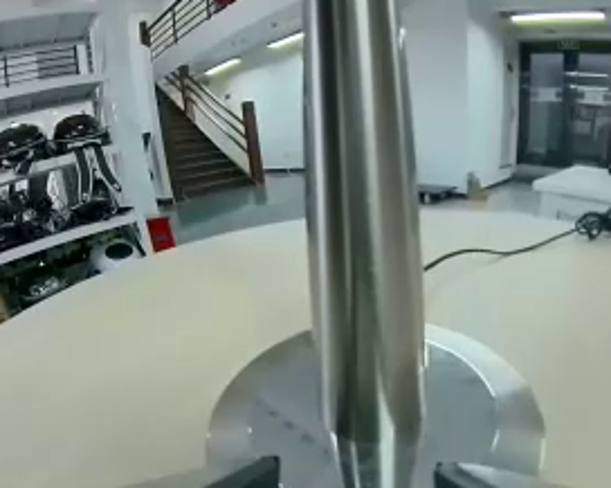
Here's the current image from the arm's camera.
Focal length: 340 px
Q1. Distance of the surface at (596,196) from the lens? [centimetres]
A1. 68.4cm

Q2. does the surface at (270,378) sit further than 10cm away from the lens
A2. yes

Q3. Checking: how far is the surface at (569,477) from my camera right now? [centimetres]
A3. 9.9cm

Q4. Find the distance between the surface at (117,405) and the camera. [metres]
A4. 0.197m

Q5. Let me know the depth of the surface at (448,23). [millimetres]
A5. 3868mm

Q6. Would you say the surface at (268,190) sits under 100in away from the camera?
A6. no

